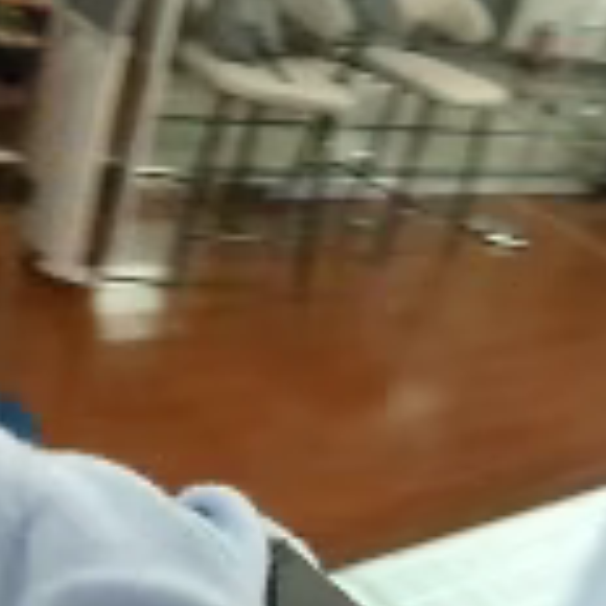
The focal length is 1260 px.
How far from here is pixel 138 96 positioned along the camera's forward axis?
8.802ft

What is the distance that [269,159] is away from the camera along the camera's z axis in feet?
11.071

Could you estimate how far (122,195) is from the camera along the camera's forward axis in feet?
9.027

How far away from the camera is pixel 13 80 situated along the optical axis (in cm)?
263.0

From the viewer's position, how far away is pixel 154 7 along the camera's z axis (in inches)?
103.27

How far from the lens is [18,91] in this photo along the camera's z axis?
2.633 meters

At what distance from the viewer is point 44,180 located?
2.646 meters

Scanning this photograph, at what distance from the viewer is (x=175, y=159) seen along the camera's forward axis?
3179 mm

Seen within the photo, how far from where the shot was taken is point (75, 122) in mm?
2577
